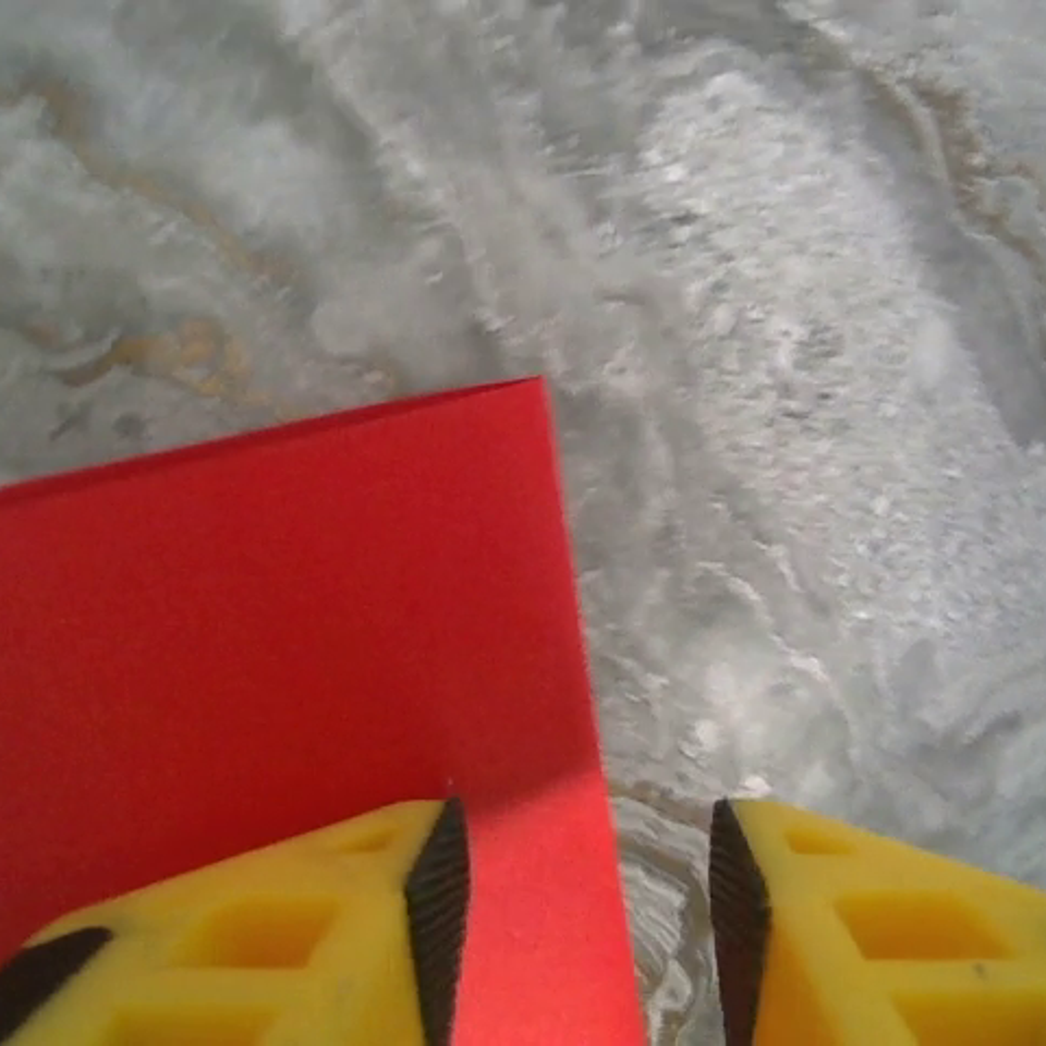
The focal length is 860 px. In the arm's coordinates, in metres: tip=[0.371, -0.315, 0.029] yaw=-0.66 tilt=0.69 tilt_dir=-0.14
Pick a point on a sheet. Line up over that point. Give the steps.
Sheet: pixel (197, 635)
Going straight down, the gripper lands at: (544, 816)
Offset right in the picture ~ -0.036 m
Offset up in the picture ~ 0.027 m
Picture right, in the arm's axes = (cos(yaw), sin(yaw)) = (cos(-0.66), sin(-0.66)) = (0.790, -0.613)
Picture up, in the arm's axes = (-sin(yaw), cos(yaw)) = (0.613, 0.790)
Move = offset right * picture right + offset up * picture up = -0.036 * (0.790, -0.613) + 0.027 * (0.613, 0.790) = (-0.012, 0.043) m
Goal = tip + move = (0.371, -0.315) + (-0.012, 0.043) = (0.359, -0.272) m
Length of the move = sqrt((-0.012)**2 + 0.043**2) = 0.045 m
Already lined up (within 0.02 m)? 0.045 >= 0.02, so no
